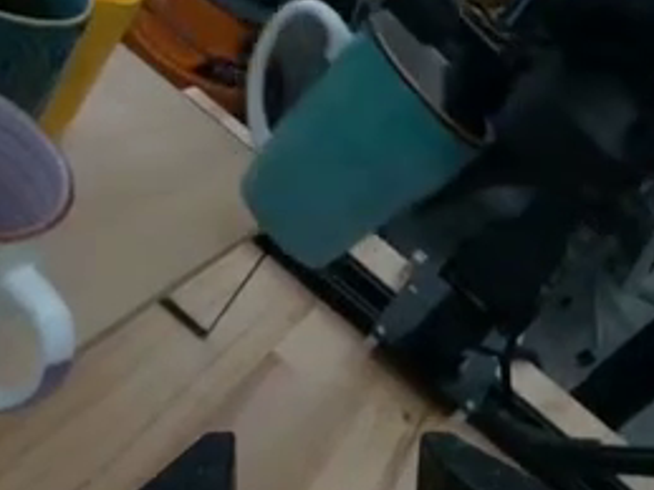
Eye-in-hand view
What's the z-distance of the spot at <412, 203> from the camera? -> The estimated depth of the spot at <412, 203> from the camera is 46.5 cm.
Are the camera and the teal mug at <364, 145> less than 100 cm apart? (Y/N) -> Y
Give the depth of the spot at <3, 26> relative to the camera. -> The camera's distance to the spot at <3, 26> comes out to 32.0 cm.
